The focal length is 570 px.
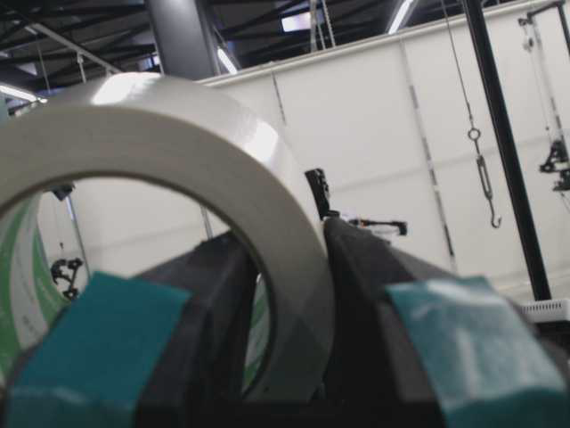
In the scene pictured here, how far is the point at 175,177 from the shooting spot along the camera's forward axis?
12.2 cm

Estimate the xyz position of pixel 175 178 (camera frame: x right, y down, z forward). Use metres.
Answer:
(-0.021, -0.007, 0.122)

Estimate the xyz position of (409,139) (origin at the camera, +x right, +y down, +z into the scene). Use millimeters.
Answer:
(336, -176, 1418)

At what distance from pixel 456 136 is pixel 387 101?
195 mm

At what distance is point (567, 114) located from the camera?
1.396m

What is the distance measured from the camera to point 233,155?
0.120m

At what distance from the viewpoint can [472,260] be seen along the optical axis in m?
1.439

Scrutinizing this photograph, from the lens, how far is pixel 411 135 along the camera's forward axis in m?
1.417

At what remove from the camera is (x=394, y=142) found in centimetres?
141.8

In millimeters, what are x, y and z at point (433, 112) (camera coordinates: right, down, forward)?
(395, -243, 1415)

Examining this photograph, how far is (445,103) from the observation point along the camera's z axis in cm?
141.3

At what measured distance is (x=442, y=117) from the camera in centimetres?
141.6

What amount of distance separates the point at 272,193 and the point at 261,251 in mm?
14

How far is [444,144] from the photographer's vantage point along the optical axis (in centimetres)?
142.1
